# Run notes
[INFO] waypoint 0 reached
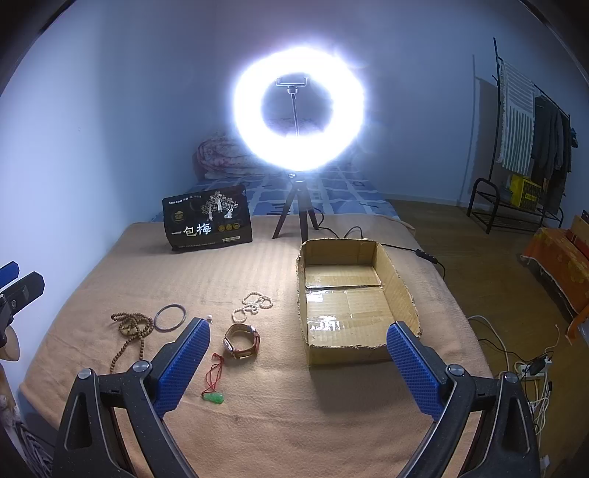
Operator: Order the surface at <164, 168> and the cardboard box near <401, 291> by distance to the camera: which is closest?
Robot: The cardboard box near <401, 291> is in front.
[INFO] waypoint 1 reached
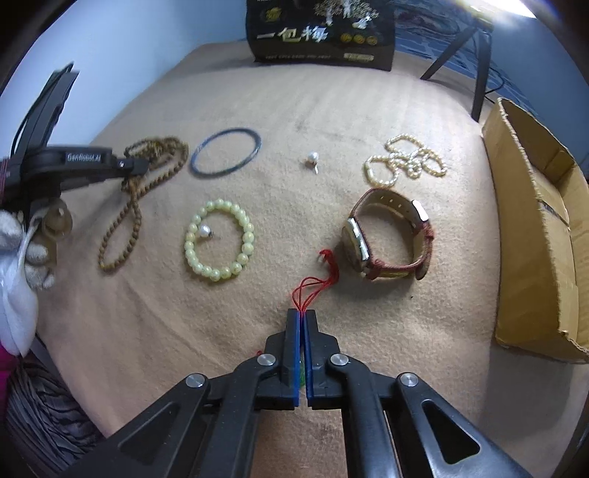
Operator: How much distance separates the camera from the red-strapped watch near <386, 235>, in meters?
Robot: I'd say 0.144 m.
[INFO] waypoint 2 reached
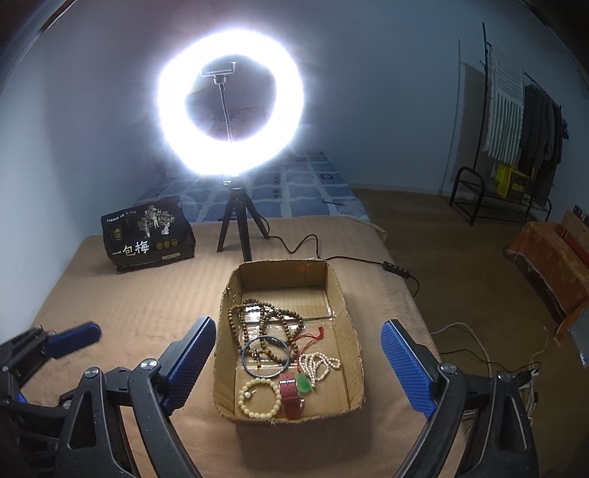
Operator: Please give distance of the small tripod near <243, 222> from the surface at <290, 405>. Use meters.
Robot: It's about 0.350 m.
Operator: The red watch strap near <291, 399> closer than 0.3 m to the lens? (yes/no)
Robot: Yes.
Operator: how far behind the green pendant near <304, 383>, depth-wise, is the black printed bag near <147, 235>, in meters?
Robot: Estimated 0.181 m.
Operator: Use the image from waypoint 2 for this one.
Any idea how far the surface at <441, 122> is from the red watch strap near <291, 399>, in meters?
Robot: Somewhere around 2.104 m.
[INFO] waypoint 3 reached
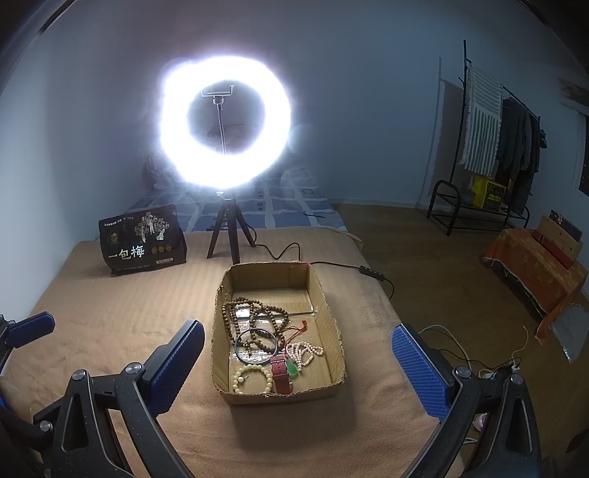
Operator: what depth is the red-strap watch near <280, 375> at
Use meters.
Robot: Looks like 0.253 m.
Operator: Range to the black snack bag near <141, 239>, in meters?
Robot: Around 0.474 m.
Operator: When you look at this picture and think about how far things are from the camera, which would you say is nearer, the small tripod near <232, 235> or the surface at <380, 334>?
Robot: the surface at <380, 334>
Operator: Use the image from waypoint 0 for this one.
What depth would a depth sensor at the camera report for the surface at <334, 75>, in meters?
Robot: That's 0.347 m.
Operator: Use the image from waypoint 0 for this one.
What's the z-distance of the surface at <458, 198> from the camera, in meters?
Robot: Its depth is about 1.746 m.
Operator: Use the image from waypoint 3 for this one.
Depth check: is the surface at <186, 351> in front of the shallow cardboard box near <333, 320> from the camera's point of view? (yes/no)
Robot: Yes.
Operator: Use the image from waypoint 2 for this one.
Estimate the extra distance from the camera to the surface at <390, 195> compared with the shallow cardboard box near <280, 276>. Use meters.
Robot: Looks like 1.276 m.
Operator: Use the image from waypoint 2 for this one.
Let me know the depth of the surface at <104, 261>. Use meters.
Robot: Depth: 0.487 m.
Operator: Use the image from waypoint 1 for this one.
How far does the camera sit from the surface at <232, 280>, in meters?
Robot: I'd estimate 0.144 m.
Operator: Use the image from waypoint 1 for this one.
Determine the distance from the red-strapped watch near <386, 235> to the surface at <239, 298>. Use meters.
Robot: About 0.106 m apart.
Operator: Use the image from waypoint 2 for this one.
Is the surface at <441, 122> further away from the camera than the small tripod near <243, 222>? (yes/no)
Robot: Yes.
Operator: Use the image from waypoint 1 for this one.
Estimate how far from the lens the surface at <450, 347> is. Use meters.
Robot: It's roughly 0.111 m from the lens.
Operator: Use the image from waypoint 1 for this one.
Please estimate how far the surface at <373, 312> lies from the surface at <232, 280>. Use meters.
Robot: The distance is about 0.091 m.
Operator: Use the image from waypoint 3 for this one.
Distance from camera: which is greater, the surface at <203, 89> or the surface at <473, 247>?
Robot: The surface at <473, 247>.
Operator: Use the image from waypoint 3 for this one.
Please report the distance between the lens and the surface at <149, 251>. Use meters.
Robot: The surface at <149, 251> sits about 0.483 m away.
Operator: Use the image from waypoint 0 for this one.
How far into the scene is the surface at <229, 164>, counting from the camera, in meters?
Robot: I'd estimate 1.195 m.
